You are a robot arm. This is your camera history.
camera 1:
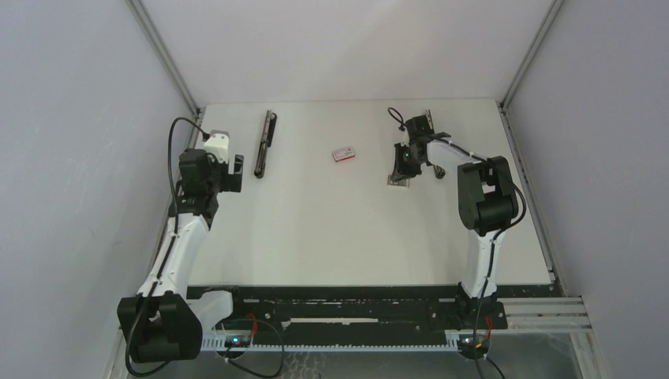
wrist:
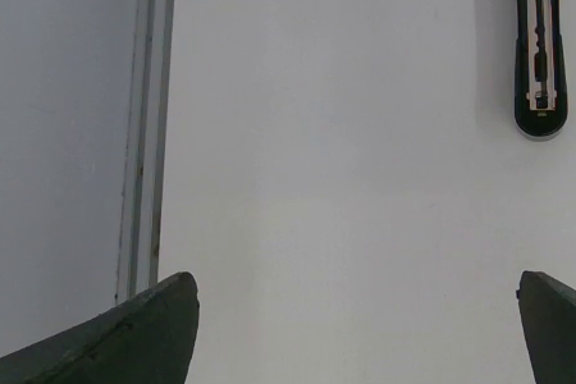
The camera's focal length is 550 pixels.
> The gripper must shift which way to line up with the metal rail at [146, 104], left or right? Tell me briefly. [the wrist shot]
Left, as far as I can tell.
